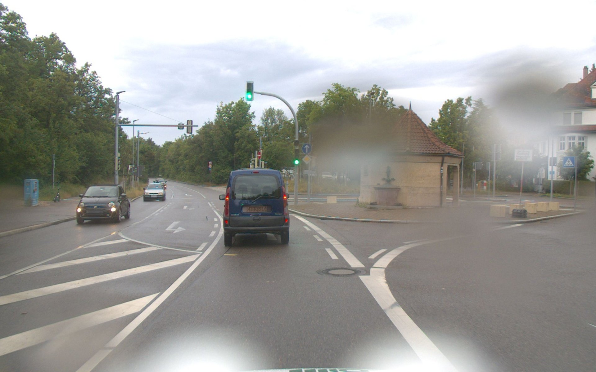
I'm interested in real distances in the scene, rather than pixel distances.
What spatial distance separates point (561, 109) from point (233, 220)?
66.7m

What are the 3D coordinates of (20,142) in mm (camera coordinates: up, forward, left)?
(2959, 38622, 21748)

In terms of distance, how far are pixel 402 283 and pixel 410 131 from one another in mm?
18625

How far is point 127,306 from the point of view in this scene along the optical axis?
6.35m

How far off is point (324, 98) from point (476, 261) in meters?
50.1

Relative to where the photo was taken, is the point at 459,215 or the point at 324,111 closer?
the point at 459,215

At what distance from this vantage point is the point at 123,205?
20.6 meters

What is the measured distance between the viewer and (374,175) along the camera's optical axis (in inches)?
999

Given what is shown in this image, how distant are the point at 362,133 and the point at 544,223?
33.4 metres

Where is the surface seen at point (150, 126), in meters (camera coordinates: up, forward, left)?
(4.26, 39.43, 11.97)

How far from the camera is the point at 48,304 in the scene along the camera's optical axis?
6582mm

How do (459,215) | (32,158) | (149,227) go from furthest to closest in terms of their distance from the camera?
(32,158), (459,215), (149,227)

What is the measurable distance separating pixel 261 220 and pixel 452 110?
1656 inches

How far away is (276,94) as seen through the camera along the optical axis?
94.6ft

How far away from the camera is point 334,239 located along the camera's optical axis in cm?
1328

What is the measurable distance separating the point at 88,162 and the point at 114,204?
150 ft

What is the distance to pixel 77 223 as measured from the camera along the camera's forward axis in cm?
1962

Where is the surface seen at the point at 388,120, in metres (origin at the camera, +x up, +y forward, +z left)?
(6.22, 52.06, -8.91)

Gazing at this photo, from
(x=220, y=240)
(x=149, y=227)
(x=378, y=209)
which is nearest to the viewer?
(x=220, y=240)

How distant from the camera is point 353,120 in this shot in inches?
2240

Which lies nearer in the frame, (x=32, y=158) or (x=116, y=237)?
(x=116, y=237)

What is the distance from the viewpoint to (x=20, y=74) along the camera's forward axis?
117 feet
